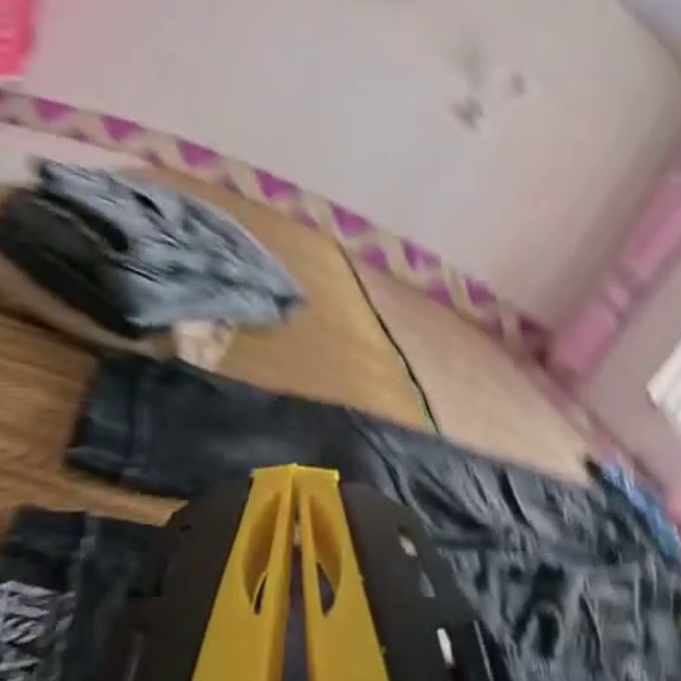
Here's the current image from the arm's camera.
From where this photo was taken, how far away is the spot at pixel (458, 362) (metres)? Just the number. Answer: 1.675
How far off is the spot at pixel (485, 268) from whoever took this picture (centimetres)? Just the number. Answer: 320.6
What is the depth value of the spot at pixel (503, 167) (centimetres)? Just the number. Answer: 289.8
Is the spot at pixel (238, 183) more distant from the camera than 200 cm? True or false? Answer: true
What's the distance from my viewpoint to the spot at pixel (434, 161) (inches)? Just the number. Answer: 111.6
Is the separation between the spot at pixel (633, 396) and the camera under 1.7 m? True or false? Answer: false
